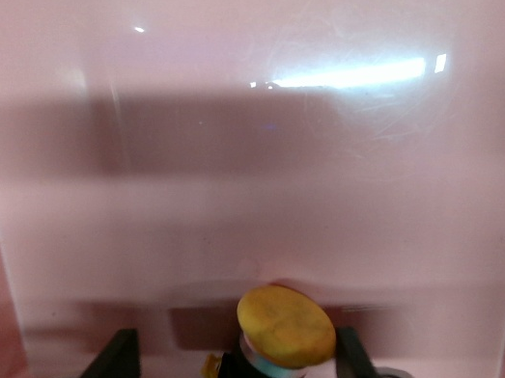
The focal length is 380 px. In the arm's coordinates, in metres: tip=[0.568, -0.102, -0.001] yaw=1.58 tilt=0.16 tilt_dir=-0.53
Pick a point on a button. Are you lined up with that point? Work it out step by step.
Button: at (285, 327)
Spot straight below the gripper: (238, 349)
Offset right in the image ≈ 0.020 m
Offset up in the image ≈ 0.020 m
Image right, in the arm's axes = (cos(yaw), sin(yaw)) = (cos(1.58), sin(1.58)) = (-0.009, 1.000)
Image up, in the arm's axes = (-sin(yaw), cos(yaw)) = (-1.000, -0.009)
Move = offset right × image right + offset up × image up = 0.020 × (-0.009, 1.000) + 0.020 × (-1.000, -0.009) = (-0.020, 0.020) m
Goal = tip + move = (0.568, -0.102) + (-0.020, 0.020) = (0.548, -0.082) m
Distance to move = √((-0.020)² + 0.020²) = 0.028 m
Lined up (within 0.02 m)? 0.028 ≥ 0.02, so no
